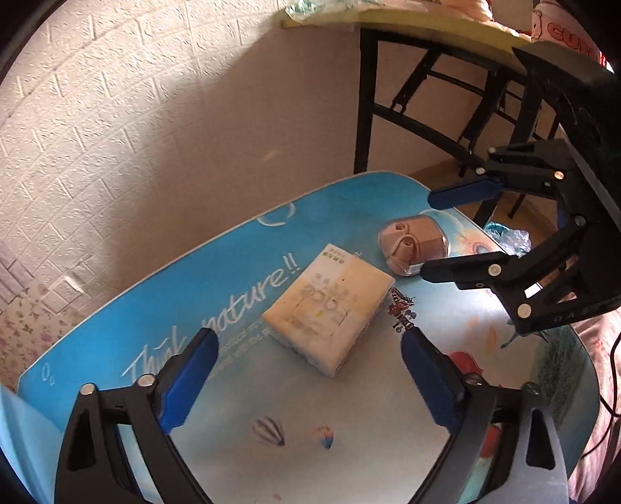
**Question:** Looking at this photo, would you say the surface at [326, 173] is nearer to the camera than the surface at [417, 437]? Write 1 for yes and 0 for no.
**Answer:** 0

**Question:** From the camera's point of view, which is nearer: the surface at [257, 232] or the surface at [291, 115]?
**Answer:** surface at [257, 232]

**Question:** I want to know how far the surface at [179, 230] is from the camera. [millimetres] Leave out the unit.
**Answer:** 595

